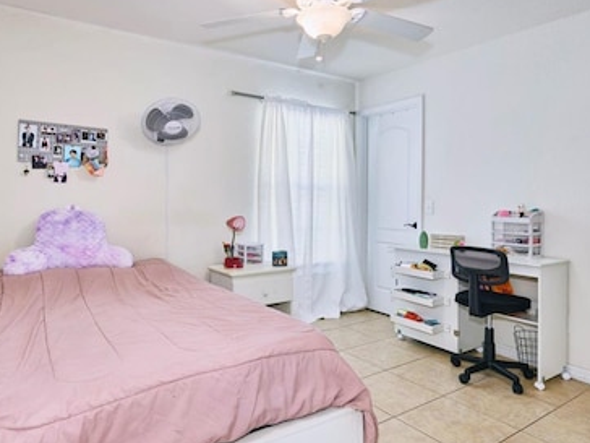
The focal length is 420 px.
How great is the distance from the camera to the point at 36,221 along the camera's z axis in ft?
9.14

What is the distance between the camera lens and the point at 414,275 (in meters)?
3.43

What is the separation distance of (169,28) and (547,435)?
348 cm

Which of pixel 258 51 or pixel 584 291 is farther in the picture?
pixel 258 51

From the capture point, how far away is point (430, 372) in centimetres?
302

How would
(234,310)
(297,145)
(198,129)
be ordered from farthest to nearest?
(297,145) → (198,129) → (234,310)

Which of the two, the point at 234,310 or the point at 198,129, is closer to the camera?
the point at 234,310

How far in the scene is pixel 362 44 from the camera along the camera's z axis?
3.37 m

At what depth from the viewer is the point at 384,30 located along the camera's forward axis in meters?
2.24

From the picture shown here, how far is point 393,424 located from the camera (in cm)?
235

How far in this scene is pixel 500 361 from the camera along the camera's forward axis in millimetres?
3079

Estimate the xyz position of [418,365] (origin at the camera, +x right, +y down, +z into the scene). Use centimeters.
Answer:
(88, 103, 312)

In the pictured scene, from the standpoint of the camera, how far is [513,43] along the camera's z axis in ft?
10.5

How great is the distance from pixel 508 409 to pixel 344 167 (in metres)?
2.50

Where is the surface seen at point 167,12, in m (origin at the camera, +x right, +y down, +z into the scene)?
(-0.88, -1.44, 2.73)

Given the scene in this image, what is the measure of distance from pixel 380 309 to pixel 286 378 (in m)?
3.08

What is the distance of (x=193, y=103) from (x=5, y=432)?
2.87 metres

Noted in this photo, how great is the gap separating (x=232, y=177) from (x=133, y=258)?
1106mm

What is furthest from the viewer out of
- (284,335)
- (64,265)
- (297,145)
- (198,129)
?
(297,145)

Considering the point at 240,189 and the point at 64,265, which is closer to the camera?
the point at 64,265

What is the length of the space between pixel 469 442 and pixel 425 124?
261 centimetres

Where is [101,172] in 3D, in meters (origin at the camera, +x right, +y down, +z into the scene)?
(-1.46, -0.37, 3.02)

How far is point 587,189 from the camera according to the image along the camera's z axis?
9.45ft
